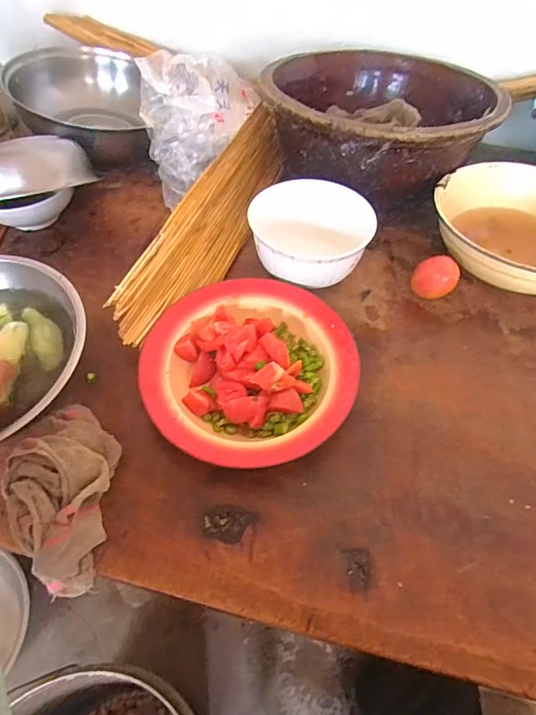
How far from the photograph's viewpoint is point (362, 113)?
0.75m

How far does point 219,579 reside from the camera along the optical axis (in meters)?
0.40

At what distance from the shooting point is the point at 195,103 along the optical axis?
0.62 m

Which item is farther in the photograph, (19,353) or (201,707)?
(201,707)

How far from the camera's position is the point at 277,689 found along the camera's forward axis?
0.86m

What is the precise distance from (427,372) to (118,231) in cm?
46.7

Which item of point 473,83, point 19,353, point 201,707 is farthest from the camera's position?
point 201,707

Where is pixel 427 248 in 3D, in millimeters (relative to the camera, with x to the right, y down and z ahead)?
(230, -156, 650)

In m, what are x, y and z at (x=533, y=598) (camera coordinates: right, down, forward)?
(0.227, 0.206, 0.387)

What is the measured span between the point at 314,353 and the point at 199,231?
0.739 feet

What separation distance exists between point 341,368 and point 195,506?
207 millimetres

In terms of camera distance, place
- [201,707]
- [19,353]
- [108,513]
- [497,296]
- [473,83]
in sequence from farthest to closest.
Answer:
[201,707] > [473,83] > [497,296] > [19,353] > [108,513]

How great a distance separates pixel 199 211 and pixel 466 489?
0.45 m

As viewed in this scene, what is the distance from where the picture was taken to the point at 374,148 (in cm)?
58.7

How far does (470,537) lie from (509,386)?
180 mm

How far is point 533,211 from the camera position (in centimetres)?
68.5

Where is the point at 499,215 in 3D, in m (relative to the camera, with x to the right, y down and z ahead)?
(0.351, -0.216, 0.685)

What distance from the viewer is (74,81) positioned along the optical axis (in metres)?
0.75

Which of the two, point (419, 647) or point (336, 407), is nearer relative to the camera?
point (419, 647)

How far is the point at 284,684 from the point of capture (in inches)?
33.94

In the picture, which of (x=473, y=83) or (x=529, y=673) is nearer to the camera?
(x=529, y=673)

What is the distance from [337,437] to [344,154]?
38.2 centimetres

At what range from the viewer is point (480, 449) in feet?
1.53
